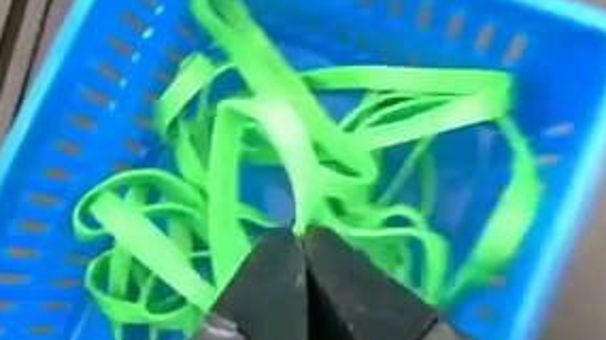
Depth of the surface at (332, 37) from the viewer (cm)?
about 18.8 centimeters

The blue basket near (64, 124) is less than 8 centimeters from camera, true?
no

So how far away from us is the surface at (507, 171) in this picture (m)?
about 0.167 meters

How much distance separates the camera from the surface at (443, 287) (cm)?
about 16.8 centimeters

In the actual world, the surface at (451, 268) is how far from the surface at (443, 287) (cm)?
about 0.6 centimeters

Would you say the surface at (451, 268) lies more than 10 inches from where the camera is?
no

